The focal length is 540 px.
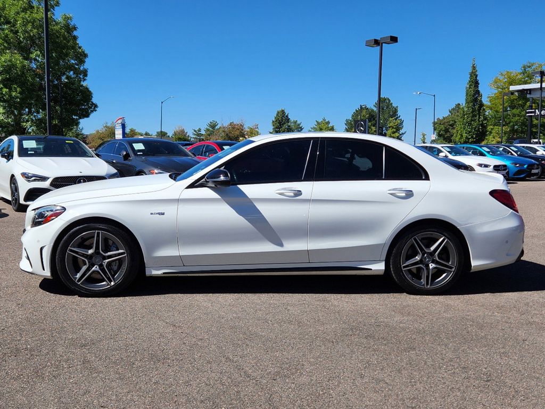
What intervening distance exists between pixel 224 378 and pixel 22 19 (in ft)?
143

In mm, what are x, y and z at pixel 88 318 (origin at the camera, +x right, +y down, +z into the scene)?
(-1490, 920, 4352)

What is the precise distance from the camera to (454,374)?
131 inches

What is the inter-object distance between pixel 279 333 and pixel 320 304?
32.6 inches

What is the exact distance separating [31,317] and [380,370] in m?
2.81

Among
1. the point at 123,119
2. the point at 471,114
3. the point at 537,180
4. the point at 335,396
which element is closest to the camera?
the point at 335,396

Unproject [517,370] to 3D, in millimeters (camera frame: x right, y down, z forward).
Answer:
(1547, 1049, 3398)

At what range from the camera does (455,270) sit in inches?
198

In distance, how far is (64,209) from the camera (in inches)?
192

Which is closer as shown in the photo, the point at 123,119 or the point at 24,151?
the point at 24,151

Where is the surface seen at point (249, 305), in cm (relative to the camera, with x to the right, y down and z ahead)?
(-20, 89, 471)

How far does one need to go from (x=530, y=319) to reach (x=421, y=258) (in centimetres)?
104

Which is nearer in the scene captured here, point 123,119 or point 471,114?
point 123,119

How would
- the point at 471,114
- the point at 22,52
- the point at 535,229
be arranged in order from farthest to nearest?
the point at 471,114
the point at 22,52
the point at 535,229

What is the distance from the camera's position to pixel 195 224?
4859mm

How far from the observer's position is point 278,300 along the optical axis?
4.90 meters

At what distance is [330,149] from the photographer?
5121mm

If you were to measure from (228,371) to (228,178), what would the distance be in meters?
1.91

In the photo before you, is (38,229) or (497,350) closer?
(497,350)

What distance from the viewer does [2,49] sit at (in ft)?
130

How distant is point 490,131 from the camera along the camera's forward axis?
7312 cm

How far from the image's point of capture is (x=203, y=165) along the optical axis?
5.31 metres

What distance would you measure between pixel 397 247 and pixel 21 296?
3.49 meters
